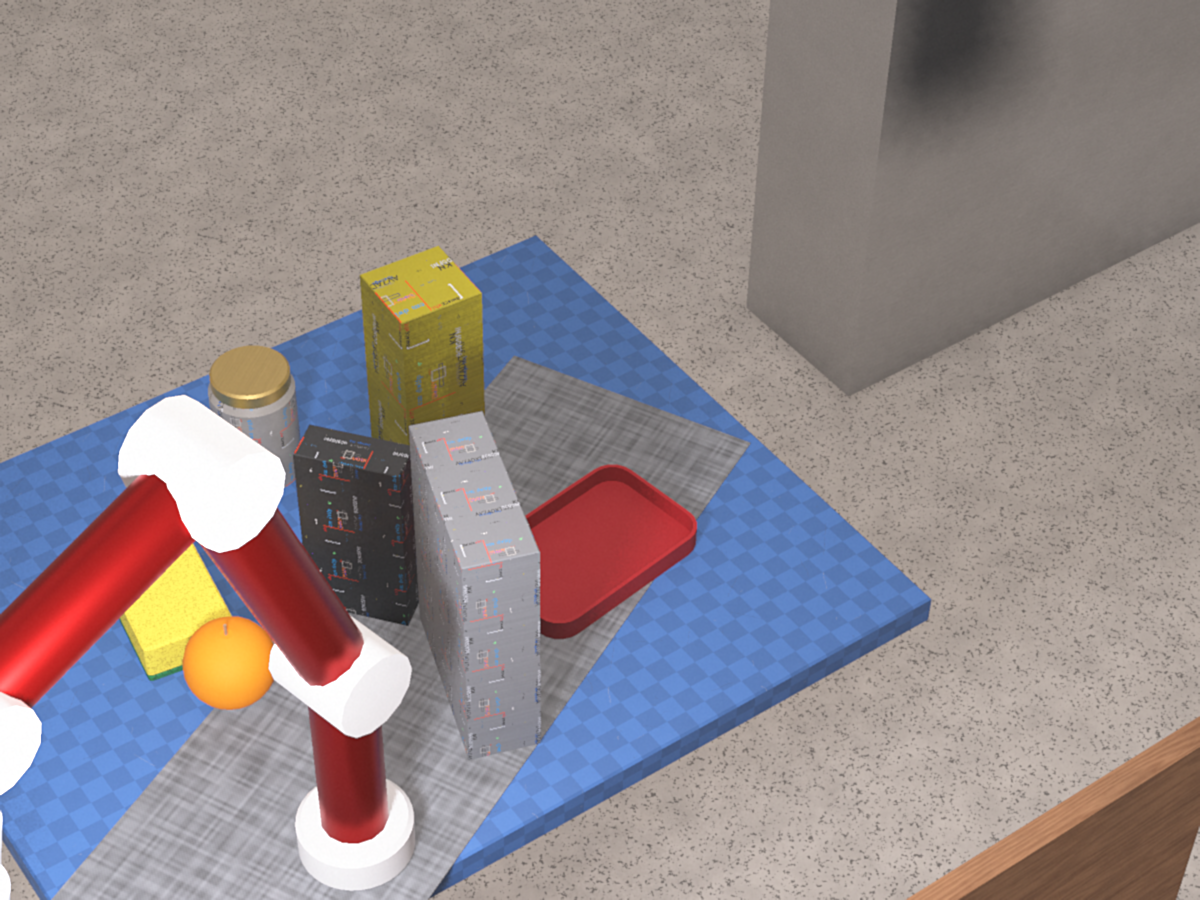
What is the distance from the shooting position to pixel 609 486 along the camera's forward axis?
77.82 inches

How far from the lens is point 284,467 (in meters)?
1.95

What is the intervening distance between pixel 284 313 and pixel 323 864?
68.63 inches

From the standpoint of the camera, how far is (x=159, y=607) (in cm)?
182.2

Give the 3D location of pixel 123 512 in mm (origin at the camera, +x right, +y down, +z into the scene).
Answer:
(-271, 36, 1313)

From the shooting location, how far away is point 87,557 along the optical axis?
4.272 feet

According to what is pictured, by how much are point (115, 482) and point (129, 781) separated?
32.6 centimetres

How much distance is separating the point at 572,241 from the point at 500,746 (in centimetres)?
176.0

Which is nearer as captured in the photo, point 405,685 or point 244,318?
point 405,685

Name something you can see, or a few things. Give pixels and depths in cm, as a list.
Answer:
- tray (604, 546): 192.5 cm

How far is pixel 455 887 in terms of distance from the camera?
8.534ft

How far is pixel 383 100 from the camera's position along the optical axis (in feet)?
12.11

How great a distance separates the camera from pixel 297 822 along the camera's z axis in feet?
5.51

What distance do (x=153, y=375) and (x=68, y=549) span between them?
193.2 centimetres

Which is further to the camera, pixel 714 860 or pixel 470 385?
pixel 714 860

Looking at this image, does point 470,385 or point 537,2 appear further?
point 537,2

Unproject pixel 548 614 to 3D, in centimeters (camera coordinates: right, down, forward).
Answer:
(-4.2, 13.3, 186.9)

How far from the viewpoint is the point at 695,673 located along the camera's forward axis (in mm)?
1832
